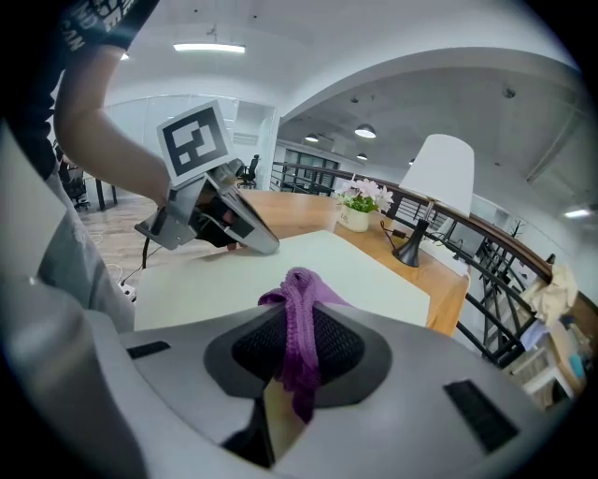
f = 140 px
Which is nearer to us in this shot, the spot at <375, 263> or the spot at <355, 221>?
Answer:
spot at <375, 263>
camera to the spot at <264, 344> distance pls
Give it in m. Digits only.
Answer:
0.07
what is distance of the spot at <241, 130> to the camera
Give it in m. Digits only.
Answer:
3.34
In terms of distance to the camera, which is greater: the spot at <390, 149> or the spot at <358, 122>?
Answer:
spot at <390, 149>
Compute the depth of the spot at <251, 146> in camera coordinates. Give it in m. Digits only.
Answer:
3.86
What is the true 3D distance from the spot at <390, 149> to the spot at <355, 221> in m? Digits only.
Answer:
5.47
